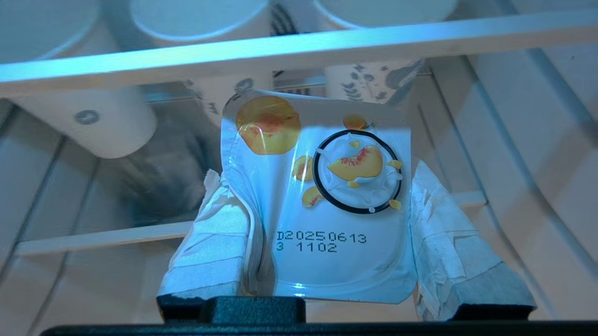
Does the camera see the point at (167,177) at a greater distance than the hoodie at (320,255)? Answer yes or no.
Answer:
I can't see the hoodie here.
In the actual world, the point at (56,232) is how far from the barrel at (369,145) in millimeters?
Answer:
I can't spot any barrel.
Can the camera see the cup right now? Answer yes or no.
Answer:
yes
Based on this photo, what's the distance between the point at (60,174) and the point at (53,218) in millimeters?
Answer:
The straight-line distance between the point at (60,174) and the point at (53,218) is 33 mm.
